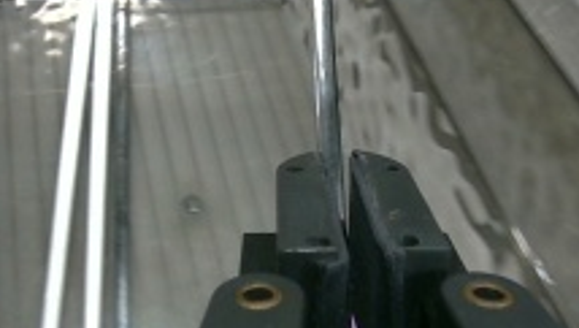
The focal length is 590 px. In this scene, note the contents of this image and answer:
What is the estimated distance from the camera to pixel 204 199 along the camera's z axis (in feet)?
0.784

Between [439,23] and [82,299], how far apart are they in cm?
19.8

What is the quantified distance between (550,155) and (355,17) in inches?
3.71

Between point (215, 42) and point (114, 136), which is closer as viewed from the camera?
point (114, 136)

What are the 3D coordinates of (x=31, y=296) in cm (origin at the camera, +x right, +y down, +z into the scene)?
(-8.9, 4.6, 20.2)

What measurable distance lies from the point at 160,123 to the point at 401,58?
0.108 m

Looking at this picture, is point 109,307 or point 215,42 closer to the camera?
point 109,307

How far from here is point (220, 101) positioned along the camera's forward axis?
27.0cm

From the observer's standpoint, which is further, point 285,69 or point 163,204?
point 285,69

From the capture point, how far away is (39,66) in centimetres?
25.9

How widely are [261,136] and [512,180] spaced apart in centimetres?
10.9

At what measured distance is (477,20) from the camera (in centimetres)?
25.3

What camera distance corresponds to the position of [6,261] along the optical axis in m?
0.207

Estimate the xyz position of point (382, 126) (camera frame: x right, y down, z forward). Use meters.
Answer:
(0.037, -0.015, 0.232)

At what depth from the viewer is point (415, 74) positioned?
0.674 feet

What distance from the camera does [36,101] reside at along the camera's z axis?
0.248m

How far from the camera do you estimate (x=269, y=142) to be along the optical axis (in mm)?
263
